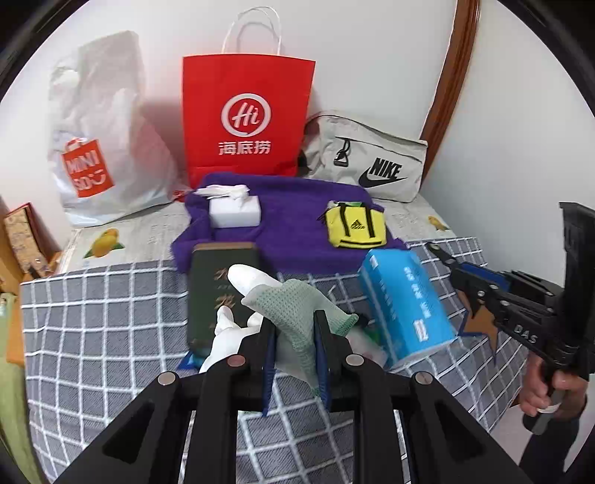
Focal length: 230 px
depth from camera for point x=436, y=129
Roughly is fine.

56 cm from the camera.

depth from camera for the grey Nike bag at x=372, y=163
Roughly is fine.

45 cm from the camera.

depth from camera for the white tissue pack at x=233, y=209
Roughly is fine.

35 cm from the camera.

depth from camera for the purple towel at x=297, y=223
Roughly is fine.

39 cm from the camera.

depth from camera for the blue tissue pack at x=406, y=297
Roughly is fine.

26 cm from the camera.

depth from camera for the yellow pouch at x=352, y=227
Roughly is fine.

38 cm from the camera.

